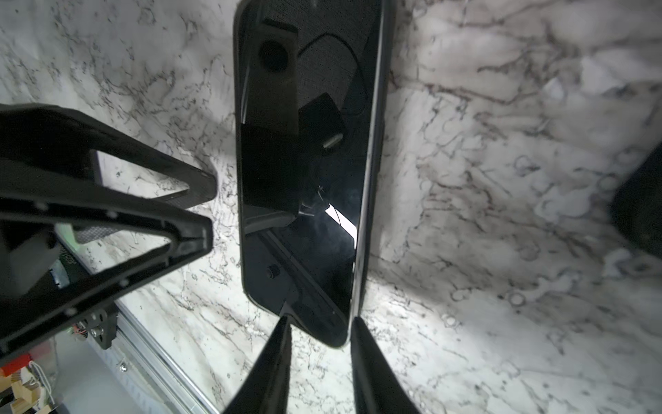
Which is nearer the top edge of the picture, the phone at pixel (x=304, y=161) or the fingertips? the phone at pixel (x=304, y=161)
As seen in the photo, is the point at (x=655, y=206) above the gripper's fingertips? yes
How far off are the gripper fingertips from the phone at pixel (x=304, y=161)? 7 centimeters
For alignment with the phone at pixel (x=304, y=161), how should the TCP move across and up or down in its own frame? left by 1 centimeter / up by 5 centimeters
